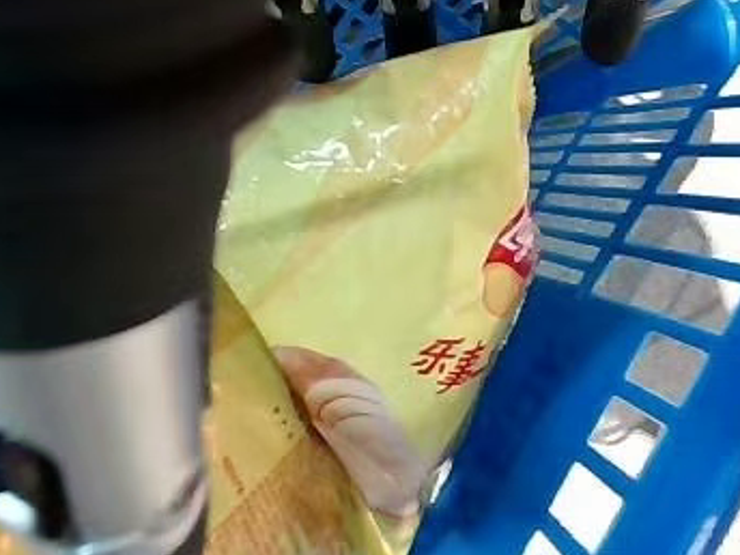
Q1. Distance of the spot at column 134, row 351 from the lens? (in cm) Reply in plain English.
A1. Close to 6.1 centimeters.

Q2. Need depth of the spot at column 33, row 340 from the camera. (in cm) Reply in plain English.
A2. Its depth is about 5.7 centimeters.

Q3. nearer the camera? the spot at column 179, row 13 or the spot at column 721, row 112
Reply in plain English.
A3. The spot at column 179, row 13, it seems.

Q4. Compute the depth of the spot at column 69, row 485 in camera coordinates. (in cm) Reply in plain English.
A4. It's 6.7 centimeters away.

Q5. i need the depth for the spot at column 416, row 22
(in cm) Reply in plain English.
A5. I'd say 16.6 centimeters.

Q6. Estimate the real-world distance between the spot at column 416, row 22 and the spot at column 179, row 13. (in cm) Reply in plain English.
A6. I get 13.2 centimeters.

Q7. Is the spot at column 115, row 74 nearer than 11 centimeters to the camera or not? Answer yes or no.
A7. Yes

